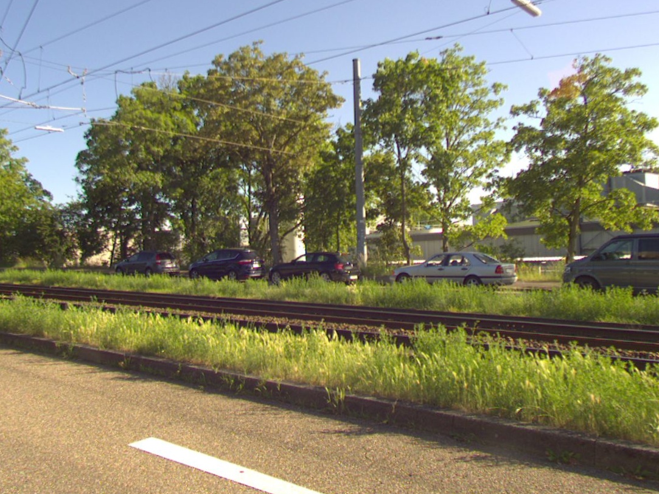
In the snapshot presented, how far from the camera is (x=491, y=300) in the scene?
13.3 m

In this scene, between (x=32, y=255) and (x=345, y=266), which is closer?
(x=345, y=266)

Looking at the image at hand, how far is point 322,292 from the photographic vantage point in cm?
1585

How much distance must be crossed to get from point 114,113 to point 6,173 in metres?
21.7

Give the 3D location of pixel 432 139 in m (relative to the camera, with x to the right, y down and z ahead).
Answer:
(4.63, -4.80, 28.04)

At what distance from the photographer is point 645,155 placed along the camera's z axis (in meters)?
27.0

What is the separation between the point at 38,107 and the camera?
1799cm

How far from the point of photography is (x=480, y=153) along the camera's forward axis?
3261 cm

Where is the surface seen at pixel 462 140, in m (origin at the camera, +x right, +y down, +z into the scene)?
(7.77, -6.10, 36.37)

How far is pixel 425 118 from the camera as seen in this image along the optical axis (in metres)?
29.0

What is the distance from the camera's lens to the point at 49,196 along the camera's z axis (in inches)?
2359

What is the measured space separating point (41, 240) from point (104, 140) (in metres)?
21.8

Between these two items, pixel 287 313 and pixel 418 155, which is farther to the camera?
pixel 418 155

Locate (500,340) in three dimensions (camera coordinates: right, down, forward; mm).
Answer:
(2533, 1357, 9331)

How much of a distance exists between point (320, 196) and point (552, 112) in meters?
13.5

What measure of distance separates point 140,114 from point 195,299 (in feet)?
80.6

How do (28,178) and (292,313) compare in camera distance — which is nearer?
(292,313)

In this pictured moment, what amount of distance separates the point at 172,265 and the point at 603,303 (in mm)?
25095

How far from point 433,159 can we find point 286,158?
8.29 meters

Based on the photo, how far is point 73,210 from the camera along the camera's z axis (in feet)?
181

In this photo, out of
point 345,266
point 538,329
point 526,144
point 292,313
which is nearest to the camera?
point 538,329

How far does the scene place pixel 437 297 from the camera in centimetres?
1389

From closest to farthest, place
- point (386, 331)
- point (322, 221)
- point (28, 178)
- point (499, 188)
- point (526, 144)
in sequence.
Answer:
point (386, 331)
point (526, 144)
point (499, 188)
point (322, 221)
point (28, 178)
